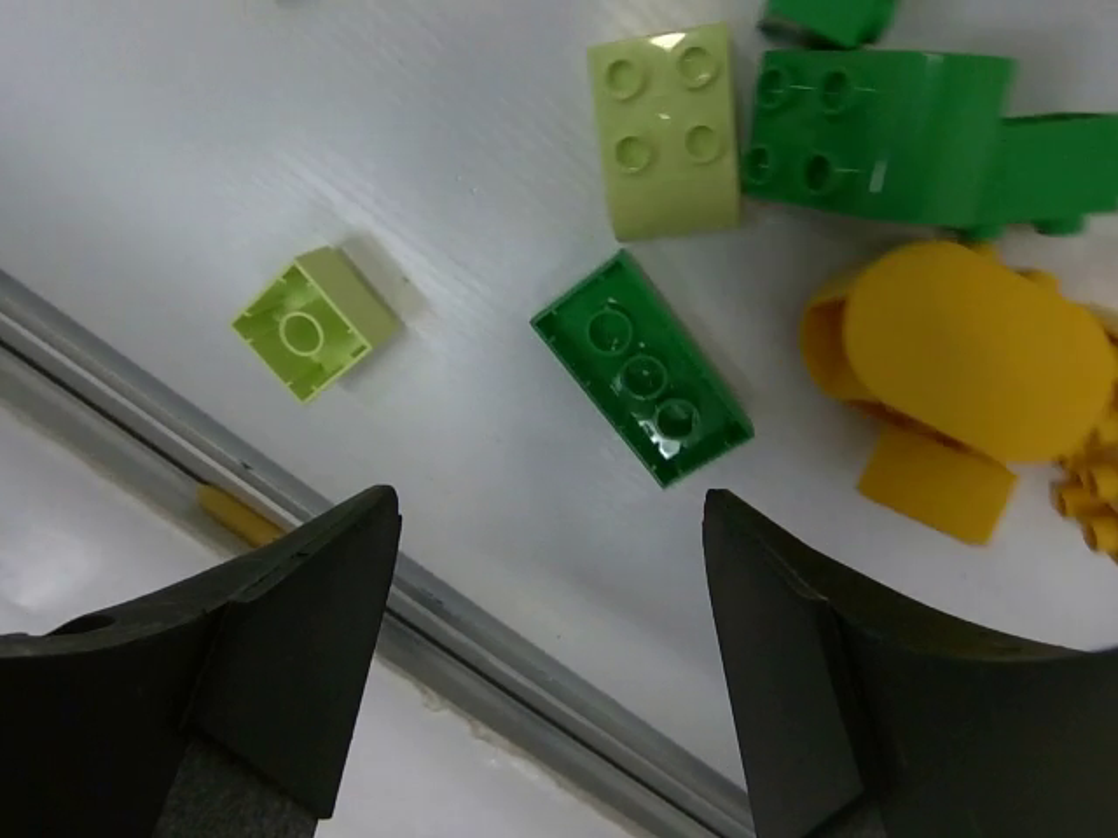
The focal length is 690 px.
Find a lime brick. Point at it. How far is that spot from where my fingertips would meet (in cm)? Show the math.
Where the fingertips would meet: at (547, 502), depth: about 14.9 cm
Lime brick: at (317, 322), depth: about 18.9 cm
Forward = object depth - fingertip depth = 18.9 - 14.9 = 4.0 cm
Right of the fingertips: about -6.5 cm
Down from the fingertips: about -4.4 cm
Straight-line distance = sqrt(forward^2 + right^2 + down^2) = sqrt(4.0^2 + (-6.5)^2 + (-4.4)^2) = 8.8 cm
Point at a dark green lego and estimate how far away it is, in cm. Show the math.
Pixel: (879, 135)
Edges: (753, 115), (996, 145)
Size in the image = sqrt((996 - 753)^2 + (145 - 115)^2) = 245 px
Actual size: about 4.9 cm
Distance = focal length * actual size / size in the image = 690 * 4.9 / 245 = 13.8 cm
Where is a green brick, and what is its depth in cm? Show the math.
Pixel: (612, 330)
Edges: (578, 286), (709, 461)
Size in the image = sqrt((709 - 578)^2 + (461 - 286)^2) = 219 px
Actual size: about 6.2 cm
Distance = focal length * actual size / size in the image = 690 * 6.2 / 219 = 19.5 cm
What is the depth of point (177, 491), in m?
0.249
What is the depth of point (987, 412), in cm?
15.2
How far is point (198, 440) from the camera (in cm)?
24.0
